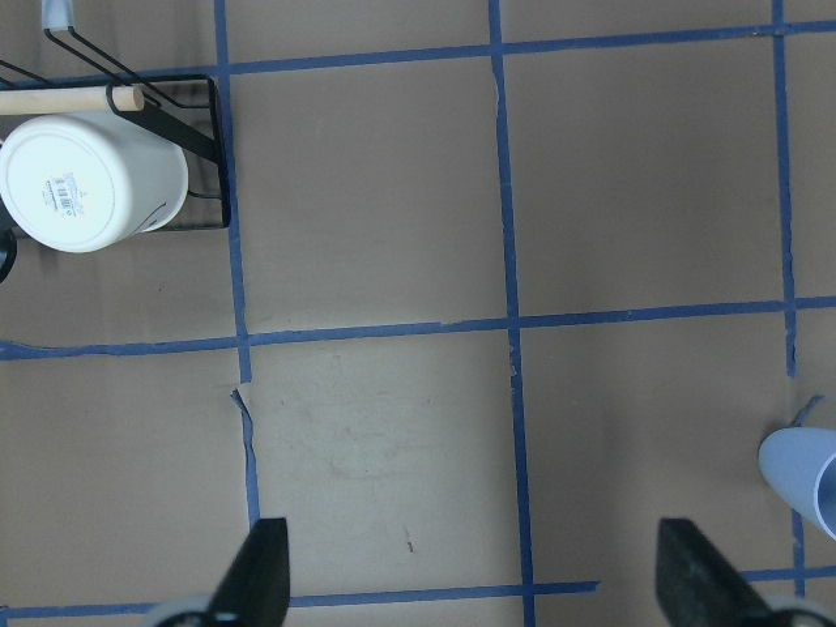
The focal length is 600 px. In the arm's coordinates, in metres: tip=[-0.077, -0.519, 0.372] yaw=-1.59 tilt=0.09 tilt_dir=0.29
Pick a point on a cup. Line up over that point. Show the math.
Cup: pixel (797, 457)
Spot straight below the gripper: (447, 370)
Gap right in the image ~ 0.266 m
Gap up in the image ~ -0.062 m
Image right, in the arm's axes = (cos(yaw), sin(yaw)) = (cos(-1.59), sin(-1.59)) = (-0.019, -1.000)
Image up, in the arm's axes = (-sin(yaw), cos(yaw)) = (1.000, -0.019)
Move = gap right * image right + gap up * image up = 0.266 * (-0.019, -1.000) + (-0.062) * (1.000, -0.019) = (-0.067, -0.265) m
Target = tip + move = (-0.077, -0.519) + (-0.067, -0.265) = (-0.144, -0.784) m
Length of the move = sqrt((-0.067)**2 + (-0.265)**2) = 0.273 m
Lined up before the move (within 0.02 m)? 0.273 >= 0.02, so no
